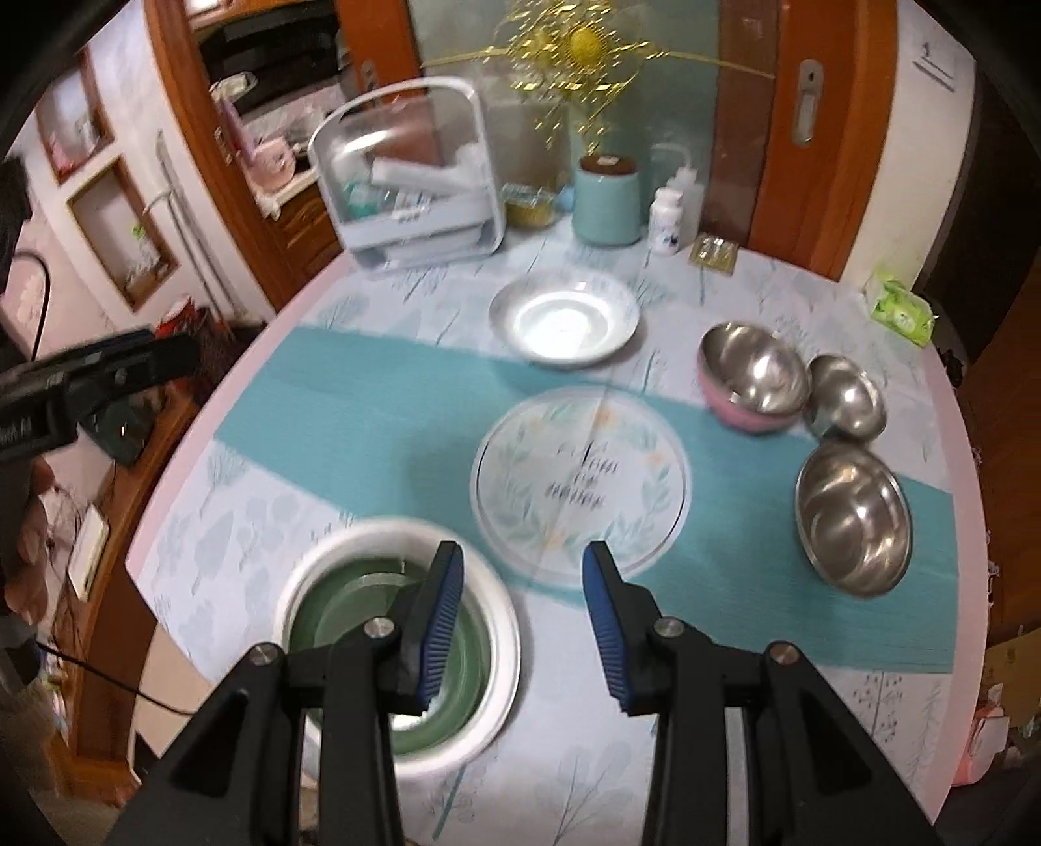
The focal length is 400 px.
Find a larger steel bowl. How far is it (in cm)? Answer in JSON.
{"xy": [853, 515], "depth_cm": 28.9}
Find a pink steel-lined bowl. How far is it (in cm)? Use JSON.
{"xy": [749, 378], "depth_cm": 35.7}
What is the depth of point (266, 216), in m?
0.962
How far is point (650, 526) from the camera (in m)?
0.326
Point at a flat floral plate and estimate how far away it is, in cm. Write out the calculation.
Position in the image: (580, 476)
Opposite edges: (473, 514), (687, 457)
Apparent size = √((687 - 473)² + (514 - 457)²) = 221 px
Physical size ≈ 20.7 cm
Depth = focal length · physical size / apparent size = 400 · 20.7 / 221 = 37.5 cm
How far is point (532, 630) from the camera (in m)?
0.292
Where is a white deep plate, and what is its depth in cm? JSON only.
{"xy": [565, 319], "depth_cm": 47.0}
